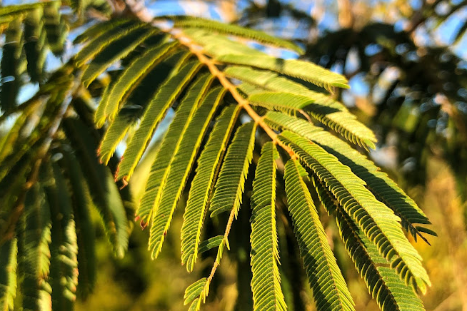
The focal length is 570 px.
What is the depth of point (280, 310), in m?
0.119
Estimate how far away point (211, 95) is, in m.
0.163
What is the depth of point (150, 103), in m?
0.163
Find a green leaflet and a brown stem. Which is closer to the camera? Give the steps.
Green leaflet: pixel (329, 290), depth ≈ 12.5 cm
Brown stem: pixel (231, 89), depth ≈ 16.4 cm
Comparison: 12.5 < 16.4
Closer to the camera: green leaflet
